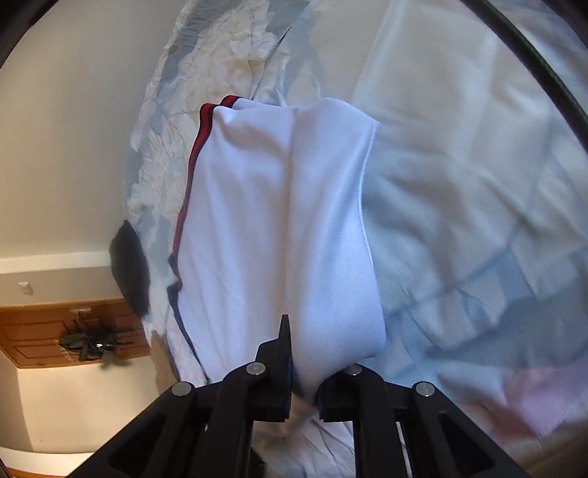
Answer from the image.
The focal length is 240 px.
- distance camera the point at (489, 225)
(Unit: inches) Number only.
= 3.3
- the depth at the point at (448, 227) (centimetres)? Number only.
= 9.7
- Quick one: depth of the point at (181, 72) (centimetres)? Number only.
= 38.6
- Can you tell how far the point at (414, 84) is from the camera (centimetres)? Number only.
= 10.2
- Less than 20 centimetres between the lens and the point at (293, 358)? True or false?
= true
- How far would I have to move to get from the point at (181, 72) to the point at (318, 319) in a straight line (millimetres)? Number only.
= 563
